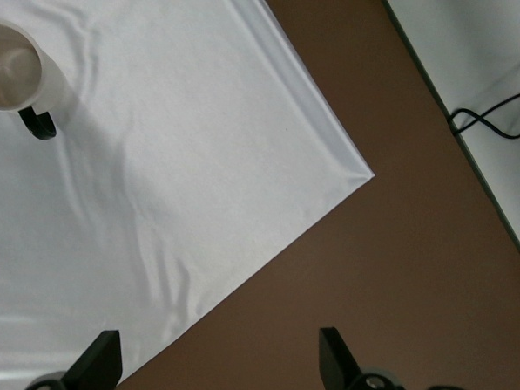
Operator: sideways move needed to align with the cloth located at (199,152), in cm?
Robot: It's 5.0 cm to the left.
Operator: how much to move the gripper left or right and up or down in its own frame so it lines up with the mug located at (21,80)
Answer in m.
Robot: Move 0.274 m to the left and 0.195 m up.
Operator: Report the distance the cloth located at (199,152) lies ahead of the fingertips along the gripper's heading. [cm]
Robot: About 35.1 cm.
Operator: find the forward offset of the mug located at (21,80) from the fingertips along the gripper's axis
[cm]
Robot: 29.5 cm ahead.
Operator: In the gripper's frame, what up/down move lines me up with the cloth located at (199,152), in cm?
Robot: It's 10.6 cm up.
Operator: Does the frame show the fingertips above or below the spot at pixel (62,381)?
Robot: The fingertips appear above the spot at pixel (62,381) in the frame.
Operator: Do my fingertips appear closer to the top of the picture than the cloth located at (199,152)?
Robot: No.
